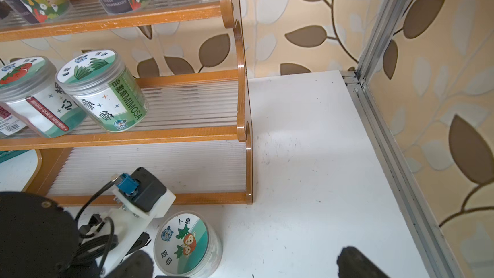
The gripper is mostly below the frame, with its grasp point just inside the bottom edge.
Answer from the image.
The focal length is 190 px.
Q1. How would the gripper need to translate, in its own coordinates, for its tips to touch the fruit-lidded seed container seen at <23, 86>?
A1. Left by 0.292 meters, up by 0.046 meters, forward by 0.199 meters

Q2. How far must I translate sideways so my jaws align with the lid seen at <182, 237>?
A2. Left by 0.087 meters

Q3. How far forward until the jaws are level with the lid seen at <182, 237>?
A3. 0.134 meters

